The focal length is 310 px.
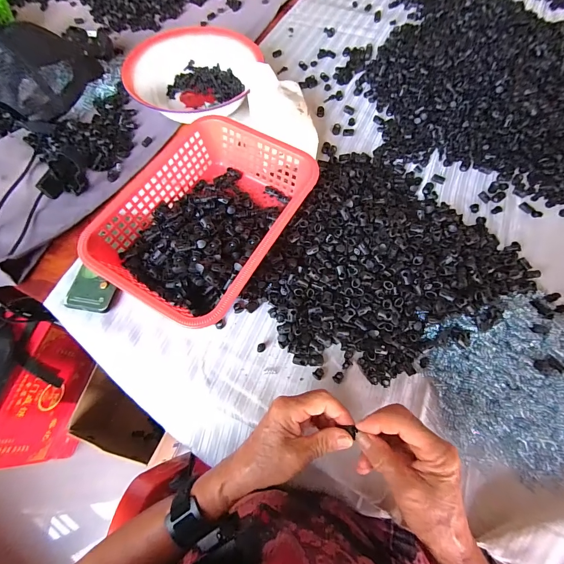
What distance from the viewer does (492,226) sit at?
0.49 m

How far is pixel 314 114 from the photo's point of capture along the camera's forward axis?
0.59 meters

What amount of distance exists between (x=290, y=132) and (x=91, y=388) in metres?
0.72

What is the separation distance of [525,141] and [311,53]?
0.45 metres

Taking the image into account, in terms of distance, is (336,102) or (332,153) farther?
(336,102)

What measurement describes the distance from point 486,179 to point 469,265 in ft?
0.67

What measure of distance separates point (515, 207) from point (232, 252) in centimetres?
44.6

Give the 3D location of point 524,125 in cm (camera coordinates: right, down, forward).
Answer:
(39.8, -25.7, 51.3)

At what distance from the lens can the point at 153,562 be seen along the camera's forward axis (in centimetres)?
27.9

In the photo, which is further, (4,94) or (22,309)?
(22,309)

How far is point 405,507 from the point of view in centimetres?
25.8

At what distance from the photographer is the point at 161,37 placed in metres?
0.60

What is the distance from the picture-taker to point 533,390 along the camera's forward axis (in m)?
0.37

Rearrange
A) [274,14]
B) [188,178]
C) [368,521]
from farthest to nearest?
1. [274,14]
2. [188,178]
3. [368,521]

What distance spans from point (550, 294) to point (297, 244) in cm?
35.6

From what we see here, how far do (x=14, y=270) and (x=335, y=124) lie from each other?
22.63 inches

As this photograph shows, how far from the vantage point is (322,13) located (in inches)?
28.56

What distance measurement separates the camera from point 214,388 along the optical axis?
401 millimetres

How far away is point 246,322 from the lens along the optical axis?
1.429 ft

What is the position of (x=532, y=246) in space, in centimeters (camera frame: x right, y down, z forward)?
(37.1, -5.3, 46.6)

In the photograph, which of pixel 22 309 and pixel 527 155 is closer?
pixel 527 155

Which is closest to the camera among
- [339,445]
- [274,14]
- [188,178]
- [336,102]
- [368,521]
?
[339,445]

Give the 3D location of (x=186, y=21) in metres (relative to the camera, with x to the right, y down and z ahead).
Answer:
(-0.226, -0.612, 0.722)
